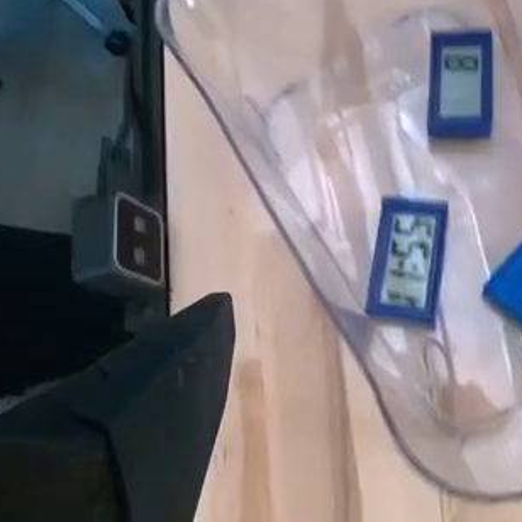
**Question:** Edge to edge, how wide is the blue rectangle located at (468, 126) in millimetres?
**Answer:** 34 mm.

